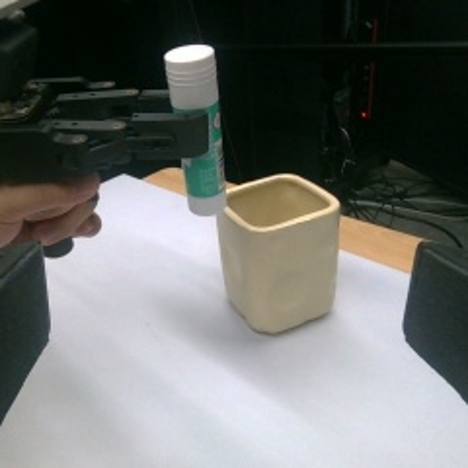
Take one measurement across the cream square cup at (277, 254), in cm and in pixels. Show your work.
Actual size: about 13.4 cm
Edges: (277, 176), (277, 332)
Apparent size = 332 - 176 = 156 px
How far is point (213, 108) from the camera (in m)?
0.224
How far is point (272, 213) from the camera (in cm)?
38.7
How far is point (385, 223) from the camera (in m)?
1.704
